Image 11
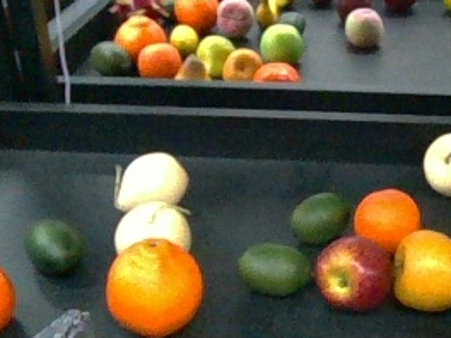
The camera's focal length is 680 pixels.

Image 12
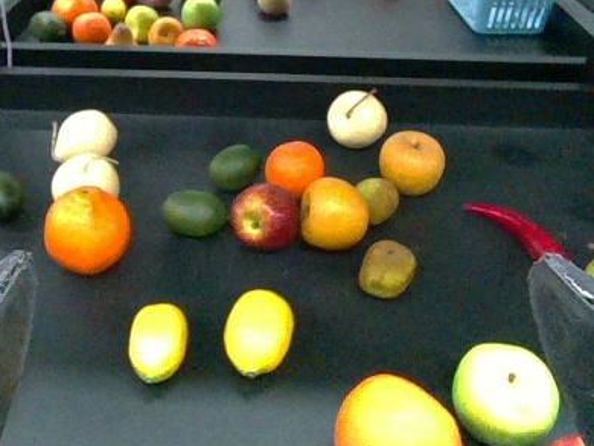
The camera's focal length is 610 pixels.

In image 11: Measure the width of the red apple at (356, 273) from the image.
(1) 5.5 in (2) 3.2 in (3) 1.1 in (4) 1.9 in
2
